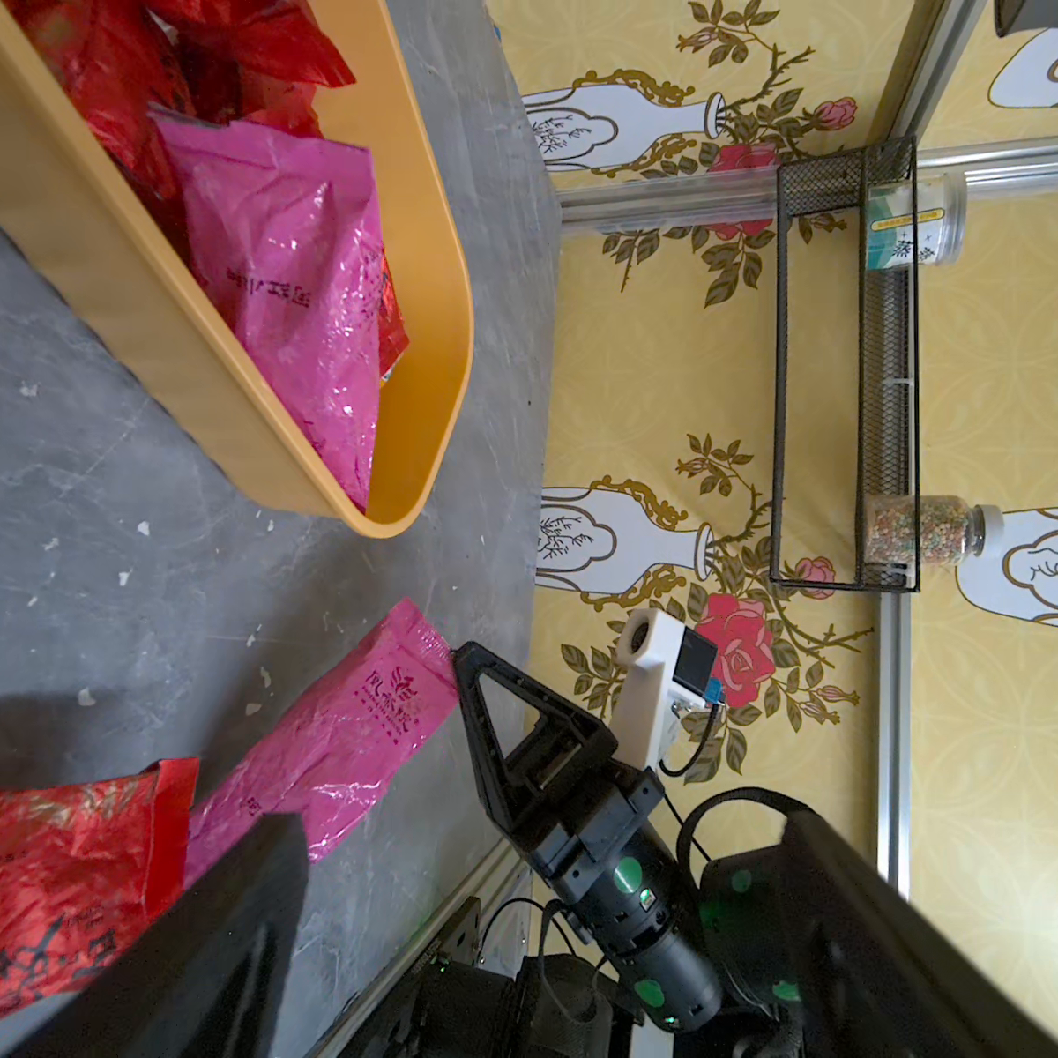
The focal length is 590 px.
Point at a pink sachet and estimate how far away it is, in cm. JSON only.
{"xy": [324, 765], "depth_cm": 25.1}
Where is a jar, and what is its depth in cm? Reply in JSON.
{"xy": [959, 526], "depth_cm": 54.5}
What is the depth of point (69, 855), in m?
0.159
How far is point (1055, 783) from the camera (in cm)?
60.8
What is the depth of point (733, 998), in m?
0.281
